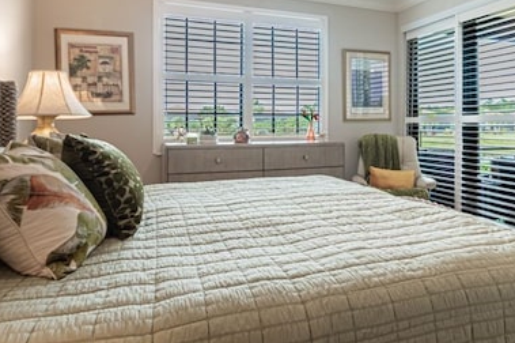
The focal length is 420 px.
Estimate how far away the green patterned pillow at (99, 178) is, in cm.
142.4
